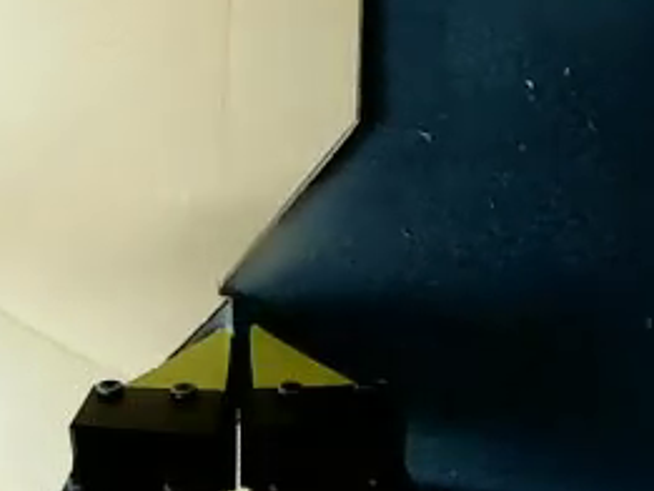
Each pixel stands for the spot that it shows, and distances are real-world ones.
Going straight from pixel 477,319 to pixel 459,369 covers 0.011 metres.
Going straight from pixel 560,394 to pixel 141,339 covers 0.113 metres.
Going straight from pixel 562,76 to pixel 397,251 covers 0.048 metres.
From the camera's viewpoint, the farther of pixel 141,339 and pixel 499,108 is pixel 141,339.
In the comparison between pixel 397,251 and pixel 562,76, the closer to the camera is pixel 562,76.
